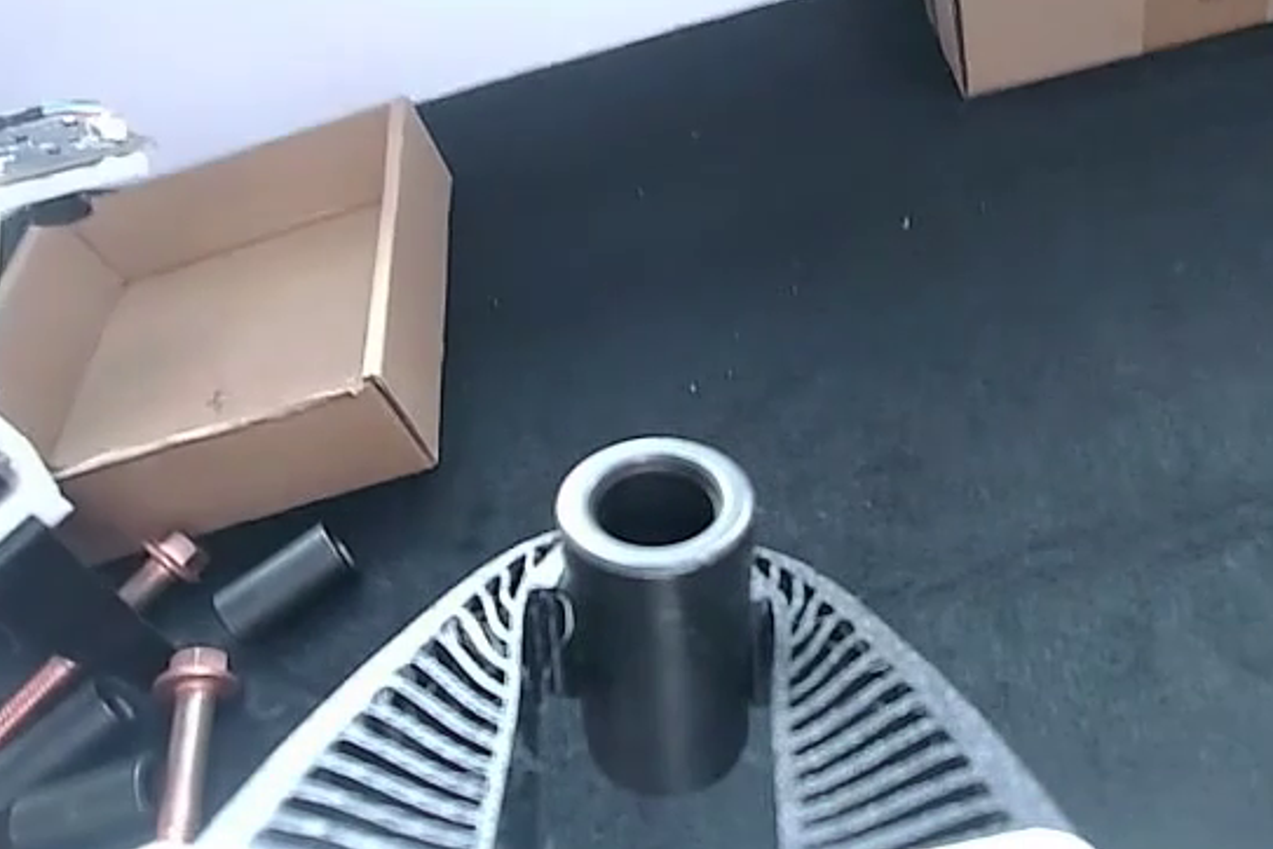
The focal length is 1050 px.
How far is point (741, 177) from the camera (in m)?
0.375
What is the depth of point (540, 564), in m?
0.121
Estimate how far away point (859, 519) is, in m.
0.266
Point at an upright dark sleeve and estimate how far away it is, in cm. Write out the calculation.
Location: (657, 646)
Opposite edges: (574, 618), (753, 615)
Apparent size = √((753 − 574)² + (618 − 615)²) = 179 px
Real size ≈ 1.9 cm
Depth = focal length × real size / apparent size = 1050 × 1.9 / 179 = 11.1 cm
